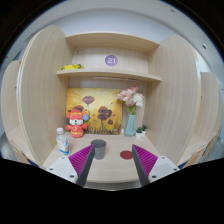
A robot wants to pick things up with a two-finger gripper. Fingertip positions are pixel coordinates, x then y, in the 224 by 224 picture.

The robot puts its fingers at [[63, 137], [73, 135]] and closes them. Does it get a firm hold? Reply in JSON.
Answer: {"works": false, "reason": "misses"}

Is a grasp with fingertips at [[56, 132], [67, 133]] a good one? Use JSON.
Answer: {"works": true}

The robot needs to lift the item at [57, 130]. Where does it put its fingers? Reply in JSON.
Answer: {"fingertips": [[55, 134], [66, 134]]}

